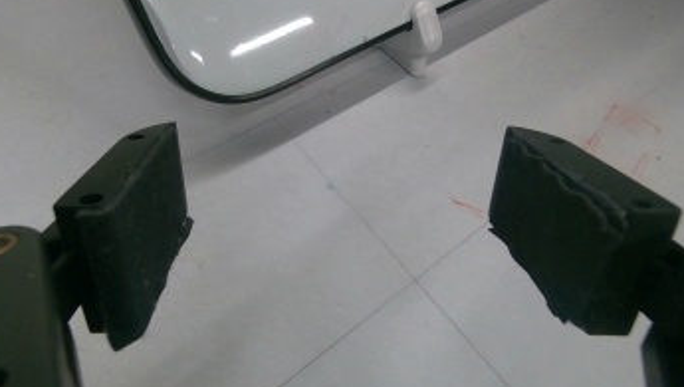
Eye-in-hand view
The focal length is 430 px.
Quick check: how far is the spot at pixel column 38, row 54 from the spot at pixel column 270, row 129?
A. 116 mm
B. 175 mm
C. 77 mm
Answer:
A
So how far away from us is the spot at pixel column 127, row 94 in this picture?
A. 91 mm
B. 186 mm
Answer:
B
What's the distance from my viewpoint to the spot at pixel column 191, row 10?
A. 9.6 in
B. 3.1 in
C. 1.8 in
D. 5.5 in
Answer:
D
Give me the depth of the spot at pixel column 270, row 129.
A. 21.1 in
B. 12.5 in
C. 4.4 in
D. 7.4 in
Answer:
D
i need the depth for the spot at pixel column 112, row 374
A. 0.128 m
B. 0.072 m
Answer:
A
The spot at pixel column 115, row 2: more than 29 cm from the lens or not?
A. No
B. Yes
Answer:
A
